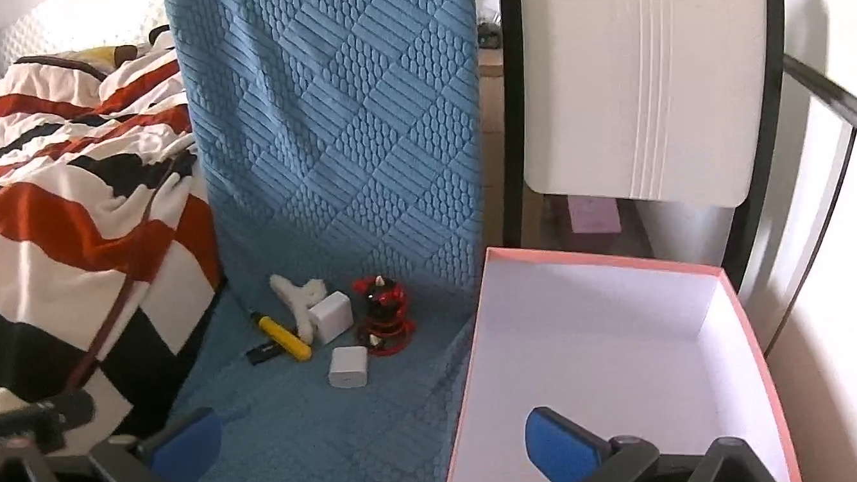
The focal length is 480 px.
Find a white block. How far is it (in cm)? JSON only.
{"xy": [346, 360], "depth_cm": 55.9}
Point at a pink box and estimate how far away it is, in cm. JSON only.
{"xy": [649, 348], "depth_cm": 53.0}
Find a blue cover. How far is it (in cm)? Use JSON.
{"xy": [325, 29], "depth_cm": 45.2}
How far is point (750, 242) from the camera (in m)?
0.46
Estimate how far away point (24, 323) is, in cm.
42.0
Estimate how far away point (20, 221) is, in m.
0.52
